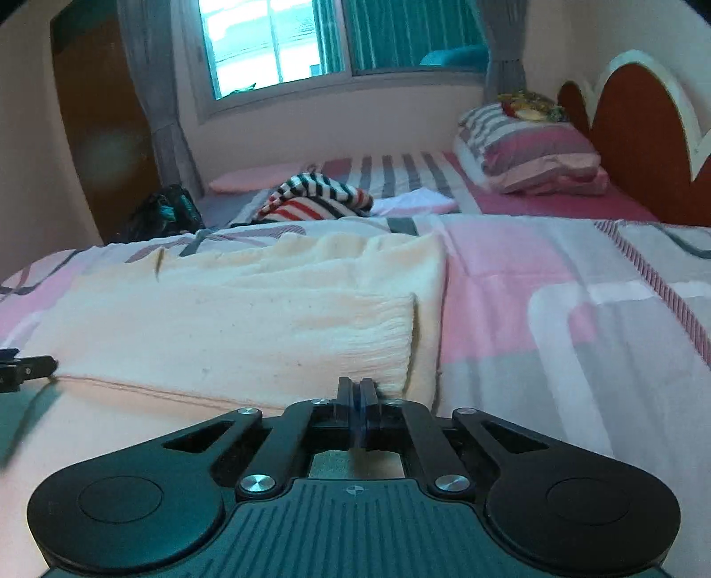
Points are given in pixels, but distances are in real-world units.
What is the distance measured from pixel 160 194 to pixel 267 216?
343mm

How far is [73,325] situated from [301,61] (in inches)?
72.42

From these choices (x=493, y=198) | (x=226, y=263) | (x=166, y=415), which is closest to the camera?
(x=166, y=415)

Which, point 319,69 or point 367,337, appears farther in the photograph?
point 319,69

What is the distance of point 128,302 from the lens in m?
0.275

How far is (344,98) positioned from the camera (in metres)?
1.471

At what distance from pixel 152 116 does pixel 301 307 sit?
6.266ft

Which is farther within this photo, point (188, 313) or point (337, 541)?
point (188, 313)

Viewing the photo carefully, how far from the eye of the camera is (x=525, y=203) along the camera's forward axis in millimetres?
968

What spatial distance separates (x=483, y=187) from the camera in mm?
1096

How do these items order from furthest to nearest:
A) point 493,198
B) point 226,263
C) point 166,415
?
point 493,198 > point 226,263 > point 166,415

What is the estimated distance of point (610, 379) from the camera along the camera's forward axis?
152 millimetres

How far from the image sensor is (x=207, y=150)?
1618 mm

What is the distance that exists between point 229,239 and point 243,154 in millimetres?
1595

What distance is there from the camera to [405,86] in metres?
1.417

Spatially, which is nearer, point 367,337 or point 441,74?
point 367,337

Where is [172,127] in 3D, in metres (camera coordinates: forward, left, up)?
(1.439, 1.034, 1.006)

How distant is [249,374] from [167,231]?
2.203 feet

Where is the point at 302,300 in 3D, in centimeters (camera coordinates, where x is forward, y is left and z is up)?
(24.0, 4.0, 0.5)

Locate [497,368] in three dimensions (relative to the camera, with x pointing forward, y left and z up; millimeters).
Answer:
(173, -79, -34)

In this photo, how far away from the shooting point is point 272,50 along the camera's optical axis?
1416 mm

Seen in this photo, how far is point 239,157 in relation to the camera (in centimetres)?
164.8

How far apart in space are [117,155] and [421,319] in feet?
7.725
